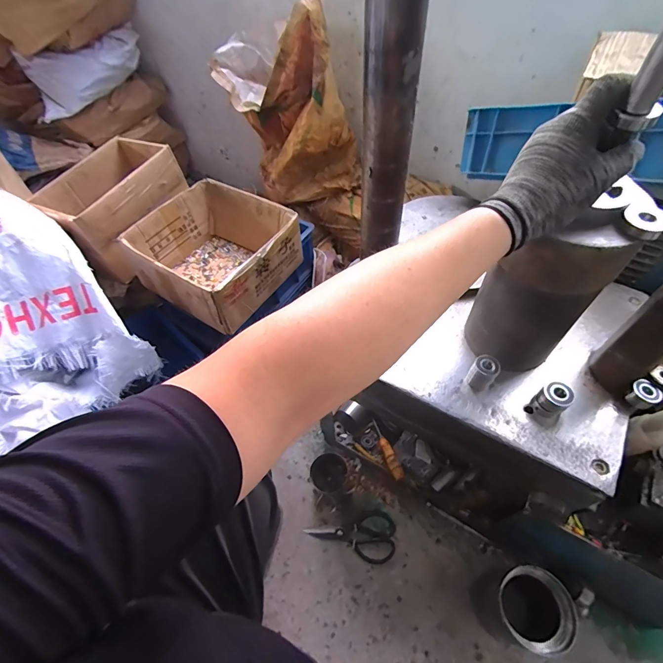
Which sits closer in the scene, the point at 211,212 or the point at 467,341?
the point at 467,341

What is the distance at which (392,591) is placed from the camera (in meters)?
0.783

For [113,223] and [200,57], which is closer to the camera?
[113,223]

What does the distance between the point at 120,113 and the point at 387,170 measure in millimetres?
1283

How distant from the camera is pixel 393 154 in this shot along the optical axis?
1.573ft

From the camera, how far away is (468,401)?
0.540 meters

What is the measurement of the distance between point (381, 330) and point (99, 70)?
57.69 inches

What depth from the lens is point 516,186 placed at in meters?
0.332

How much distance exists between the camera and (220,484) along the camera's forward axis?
0.224 metres

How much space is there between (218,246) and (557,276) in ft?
2.678

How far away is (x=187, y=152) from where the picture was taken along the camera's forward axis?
5.401 ft

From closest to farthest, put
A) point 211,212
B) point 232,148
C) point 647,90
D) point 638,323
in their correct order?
point 647,90
point 638,323
point 211,212
point 232,148

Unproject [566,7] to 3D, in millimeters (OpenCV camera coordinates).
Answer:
(471, -648, 735)

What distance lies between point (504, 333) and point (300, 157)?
848 mm

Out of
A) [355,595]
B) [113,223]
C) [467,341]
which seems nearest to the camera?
[467,341]

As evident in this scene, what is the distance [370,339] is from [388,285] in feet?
0.150

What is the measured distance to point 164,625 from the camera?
274mm

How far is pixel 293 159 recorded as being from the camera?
107.3 cm

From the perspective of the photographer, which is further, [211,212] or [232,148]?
[232,148]

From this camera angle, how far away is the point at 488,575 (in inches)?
31.04

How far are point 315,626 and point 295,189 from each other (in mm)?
1135

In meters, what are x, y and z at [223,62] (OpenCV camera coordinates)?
(-0.300, -0.748, 1.019)

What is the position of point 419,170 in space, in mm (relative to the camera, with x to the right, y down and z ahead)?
(276, -505, 1149)
